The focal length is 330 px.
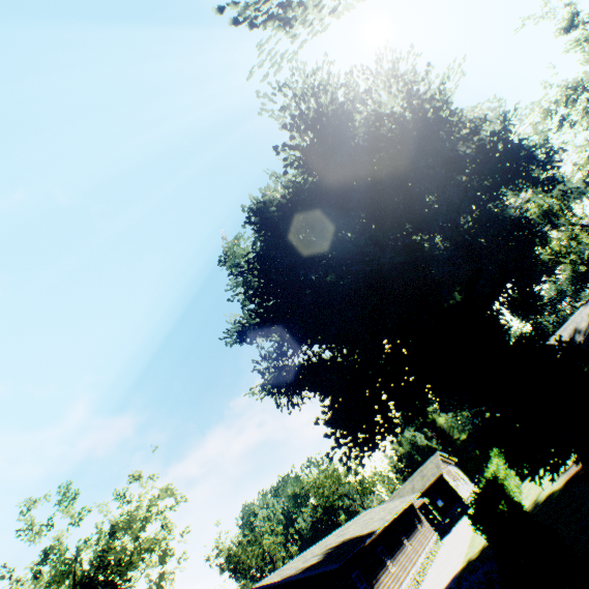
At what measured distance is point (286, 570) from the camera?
23359 mm

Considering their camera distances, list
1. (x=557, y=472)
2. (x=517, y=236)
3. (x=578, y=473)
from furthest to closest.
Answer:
(x=517, y=236) → (x=578, y=473) → (x=557, y=472)

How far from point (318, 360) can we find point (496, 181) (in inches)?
702

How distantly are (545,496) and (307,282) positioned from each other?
19.4m

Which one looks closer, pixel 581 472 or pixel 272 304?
pixel 581 472

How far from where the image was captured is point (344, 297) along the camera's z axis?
21.5m

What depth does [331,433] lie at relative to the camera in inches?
1056

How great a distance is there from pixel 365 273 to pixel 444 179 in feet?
26.1

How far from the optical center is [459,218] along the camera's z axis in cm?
2059

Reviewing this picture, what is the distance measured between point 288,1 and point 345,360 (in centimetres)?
2208

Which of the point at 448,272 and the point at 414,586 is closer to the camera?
the point at 448,272

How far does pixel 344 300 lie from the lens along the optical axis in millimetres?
22979

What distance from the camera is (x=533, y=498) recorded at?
21764 mm

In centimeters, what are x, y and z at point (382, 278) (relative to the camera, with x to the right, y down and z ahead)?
(592, -108, 2228)

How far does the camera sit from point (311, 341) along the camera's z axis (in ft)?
86.8

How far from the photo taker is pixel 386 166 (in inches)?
703

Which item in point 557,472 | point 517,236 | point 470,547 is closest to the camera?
point 557,472

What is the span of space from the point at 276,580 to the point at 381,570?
797 cm

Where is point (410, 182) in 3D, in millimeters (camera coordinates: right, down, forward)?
(7027, -6810, 19904)

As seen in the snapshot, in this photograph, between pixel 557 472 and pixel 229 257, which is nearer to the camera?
pixel 557 472

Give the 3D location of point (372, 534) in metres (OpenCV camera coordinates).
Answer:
(5.68, 17.51, 24.73)

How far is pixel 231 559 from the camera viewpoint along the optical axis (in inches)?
2499

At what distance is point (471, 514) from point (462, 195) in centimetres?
1678
